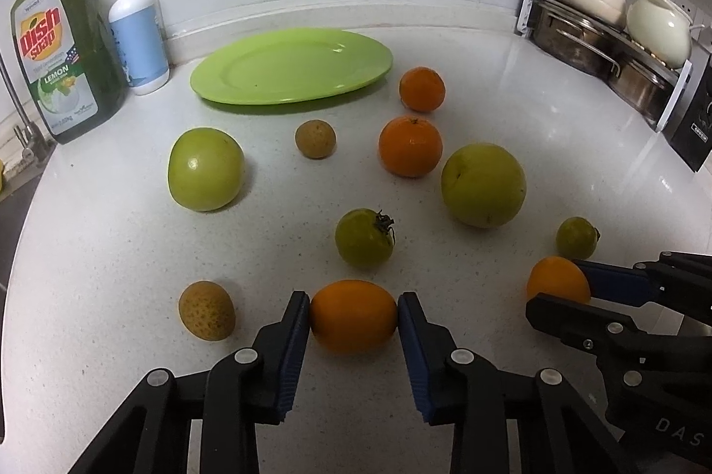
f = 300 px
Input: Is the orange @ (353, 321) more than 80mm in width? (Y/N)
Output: N.
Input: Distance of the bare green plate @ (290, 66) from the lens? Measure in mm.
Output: 300mm.
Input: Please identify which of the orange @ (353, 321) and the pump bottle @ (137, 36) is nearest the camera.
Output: The orange.
